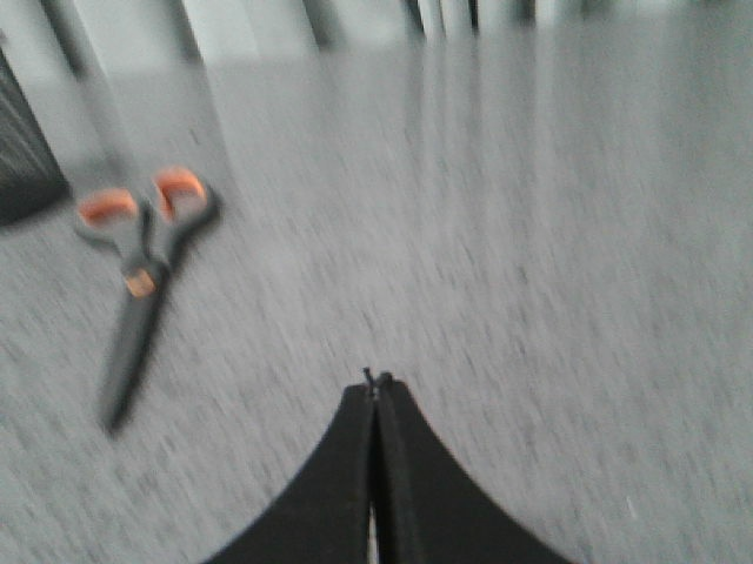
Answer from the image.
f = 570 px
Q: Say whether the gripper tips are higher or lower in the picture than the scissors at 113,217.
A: lower
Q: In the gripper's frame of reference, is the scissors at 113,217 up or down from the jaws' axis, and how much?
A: 2.2 cm down
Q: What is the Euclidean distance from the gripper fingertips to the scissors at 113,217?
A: 28.7 cm
